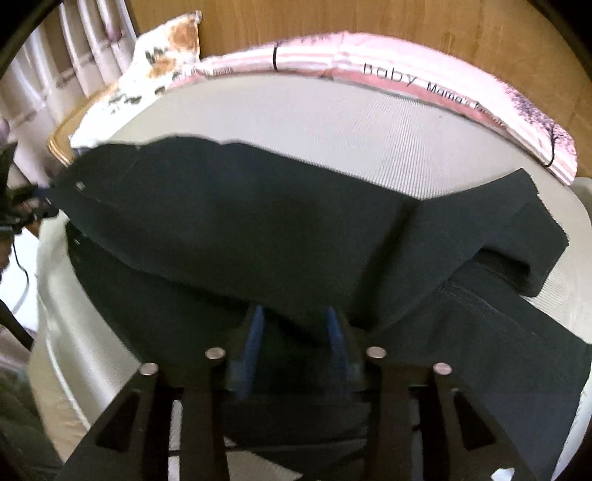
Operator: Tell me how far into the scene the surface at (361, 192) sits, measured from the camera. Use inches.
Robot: 7.6 in
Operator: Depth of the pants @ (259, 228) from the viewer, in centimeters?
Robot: 18.2 cm
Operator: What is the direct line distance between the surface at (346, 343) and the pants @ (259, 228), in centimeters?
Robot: 12.1 cm
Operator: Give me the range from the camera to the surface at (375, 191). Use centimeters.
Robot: 19.3 cm
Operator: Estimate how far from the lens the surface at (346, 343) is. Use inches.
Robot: 3.4 in
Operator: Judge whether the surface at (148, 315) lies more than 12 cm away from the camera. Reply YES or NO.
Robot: YES
